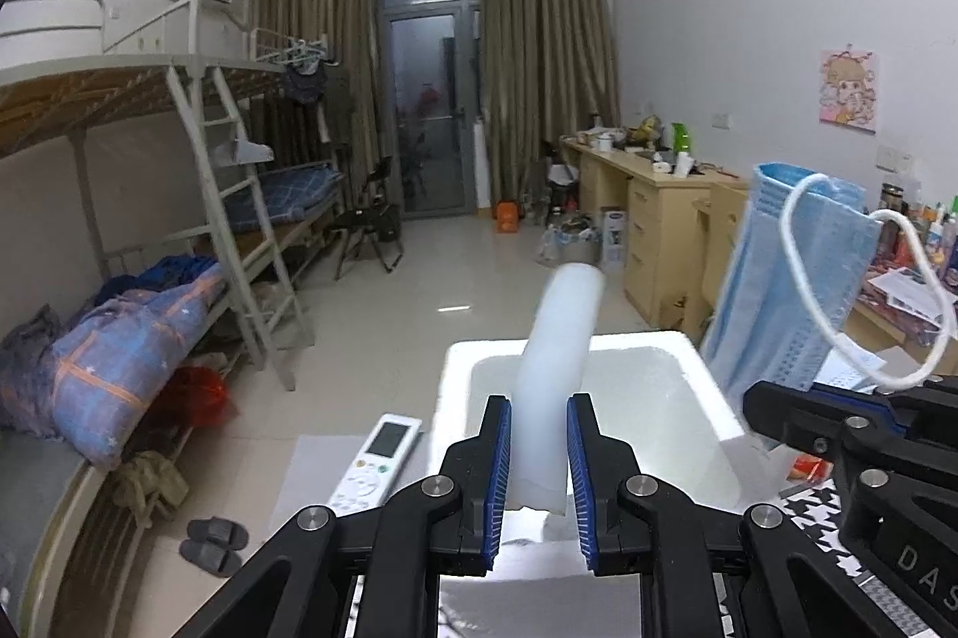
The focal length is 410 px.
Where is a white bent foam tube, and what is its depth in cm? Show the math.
Location: (558, 347)
Edge pixels: (515, 381), (576, 391)
Size in the image = √((576 − 515)² + (391 − 381)²) = 62 px
Actual size ≈ 2.0 cm
Depth = focal length × actual size ÷ size in the image = 410 × 2.0 ÷ 62 = 13.2 cm
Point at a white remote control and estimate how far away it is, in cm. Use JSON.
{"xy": [365, 485], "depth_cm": 33.6}
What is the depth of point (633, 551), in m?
0.066
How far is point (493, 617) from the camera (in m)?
0.166
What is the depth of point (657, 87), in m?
2.617
